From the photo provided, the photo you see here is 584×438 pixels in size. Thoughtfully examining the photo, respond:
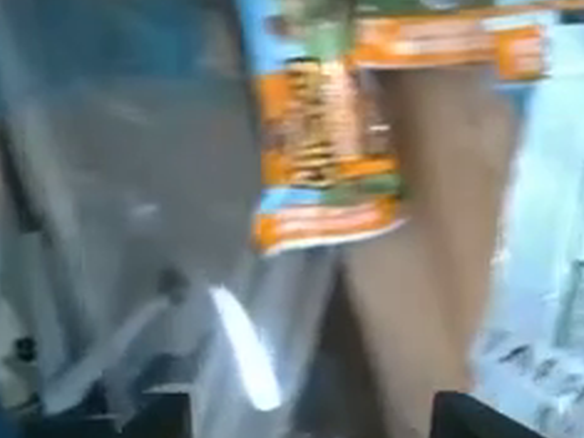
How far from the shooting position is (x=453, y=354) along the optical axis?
0.22 metres

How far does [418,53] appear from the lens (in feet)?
0.66

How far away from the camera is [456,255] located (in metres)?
0.21

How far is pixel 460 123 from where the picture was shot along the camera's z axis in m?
0.20

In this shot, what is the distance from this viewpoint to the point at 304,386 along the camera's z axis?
23.1 cm

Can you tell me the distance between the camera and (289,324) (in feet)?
0.76

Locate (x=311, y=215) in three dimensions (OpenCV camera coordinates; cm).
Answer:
(0.5, -0.1, 21.3)

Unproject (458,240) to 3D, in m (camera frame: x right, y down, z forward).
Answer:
(0.042, 0.006, 0.211)

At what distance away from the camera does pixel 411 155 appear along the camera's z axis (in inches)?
8.36

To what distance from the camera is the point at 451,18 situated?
0.19m

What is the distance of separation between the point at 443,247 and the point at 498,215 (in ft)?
0.06

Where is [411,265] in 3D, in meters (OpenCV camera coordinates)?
(0.032, 0.013, 0.220)

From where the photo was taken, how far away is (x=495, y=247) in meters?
0.21
